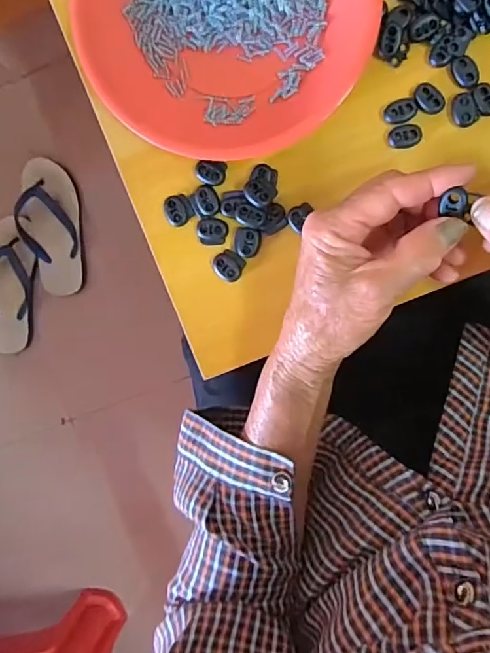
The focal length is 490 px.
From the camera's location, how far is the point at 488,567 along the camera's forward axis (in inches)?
11.14

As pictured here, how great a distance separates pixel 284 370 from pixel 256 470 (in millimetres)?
70

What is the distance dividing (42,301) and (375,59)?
74.3cm

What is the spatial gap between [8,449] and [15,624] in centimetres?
56.6

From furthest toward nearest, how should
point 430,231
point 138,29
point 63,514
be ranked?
point 63,514 > point 138,29 > point 430,231

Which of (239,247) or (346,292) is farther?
(239,247)

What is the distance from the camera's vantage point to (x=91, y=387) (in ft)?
3.029

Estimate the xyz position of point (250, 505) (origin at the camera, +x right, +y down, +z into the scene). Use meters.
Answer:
(0.005, 0.111, 0.337)

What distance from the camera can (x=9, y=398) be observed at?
3.174 feet

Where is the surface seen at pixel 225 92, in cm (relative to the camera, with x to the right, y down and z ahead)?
(-1.3, -16.2, 32.4)

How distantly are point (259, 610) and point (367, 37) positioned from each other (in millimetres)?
371

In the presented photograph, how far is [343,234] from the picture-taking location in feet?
0.861

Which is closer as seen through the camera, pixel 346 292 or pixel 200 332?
pixel 346 292

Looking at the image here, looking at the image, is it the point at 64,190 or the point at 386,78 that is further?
the point at 64,190

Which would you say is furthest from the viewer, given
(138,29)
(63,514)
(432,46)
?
(63,514)

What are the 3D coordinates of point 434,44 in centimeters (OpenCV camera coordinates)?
(12.3, -18.4, 29.0)

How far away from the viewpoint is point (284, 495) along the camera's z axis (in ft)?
1.072

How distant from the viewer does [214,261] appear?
345 mm

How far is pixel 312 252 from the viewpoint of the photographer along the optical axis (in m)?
0.270

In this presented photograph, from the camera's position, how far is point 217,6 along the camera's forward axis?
12.04 inches

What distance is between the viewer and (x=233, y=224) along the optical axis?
340 millimetres

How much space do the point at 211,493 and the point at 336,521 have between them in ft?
0.313

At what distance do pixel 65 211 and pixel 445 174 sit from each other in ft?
2.441
